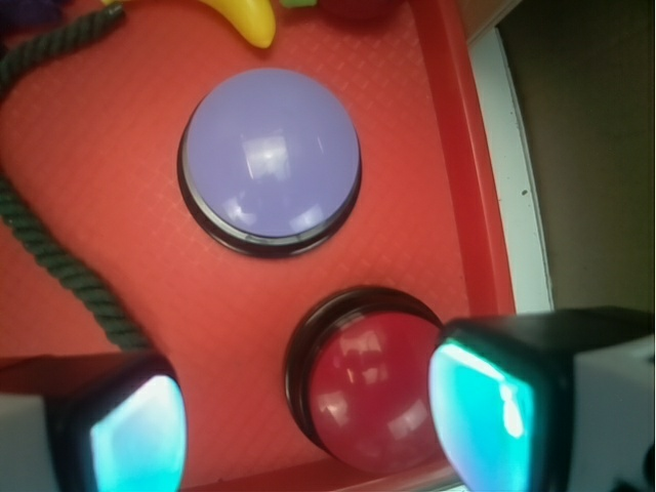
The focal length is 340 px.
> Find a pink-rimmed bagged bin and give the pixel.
Pink-rimmed bagged bin not visible
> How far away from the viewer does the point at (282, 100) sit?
136 mm
